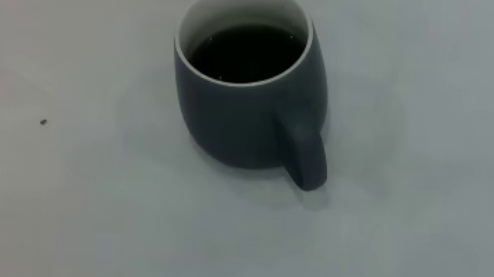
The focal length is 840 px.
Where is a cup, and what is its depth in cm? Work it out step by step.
Location: (252, 124)
Edges: (177, 86), (326, 86)
Apparent size = 326 - 177 = 149 px
Actual size ~ 9.0 cm
Depth = focal length * actual size / apparent size = 840 * 9.0 / 149 = 50.7 cm
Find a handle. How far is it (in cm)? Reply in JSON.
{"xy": [299, 141], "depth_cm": 48.8}
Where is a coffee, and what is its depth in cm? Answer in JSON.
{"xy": [244, 54], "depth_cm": 55.0}
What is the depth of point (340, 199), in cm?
54.4
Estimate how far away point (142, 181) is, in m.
0.550
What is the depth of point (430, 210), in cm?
54.0
